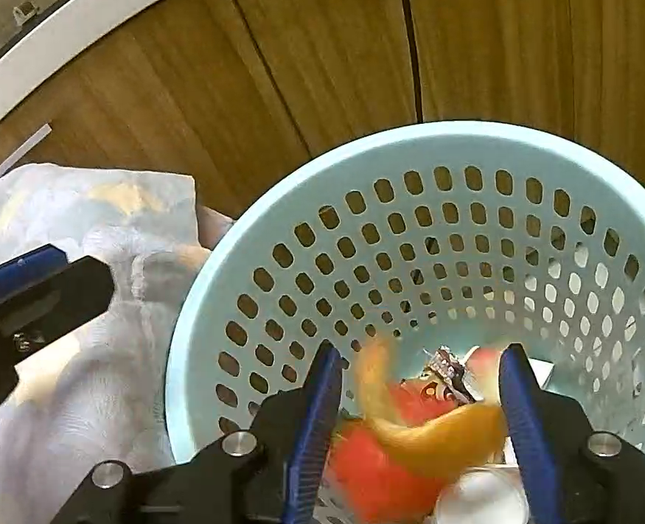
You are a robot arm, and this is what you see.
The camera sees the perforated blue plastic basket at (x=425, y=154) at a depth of 27.8 cm.
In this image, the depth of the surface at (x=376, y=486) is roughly 22.4 cm.
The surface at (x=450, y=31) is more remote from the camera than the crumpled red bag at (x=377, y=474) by 24.0 cm.
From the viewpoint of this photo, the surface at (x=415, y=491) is 22.0 cm away.
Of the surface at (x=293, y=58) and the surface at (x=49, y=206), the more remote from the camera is the surface at (x=293, y=58).
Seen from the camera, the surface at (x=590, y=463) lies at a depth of 6.5 cm.
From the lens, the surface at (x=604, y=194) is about 20.1 cm away.
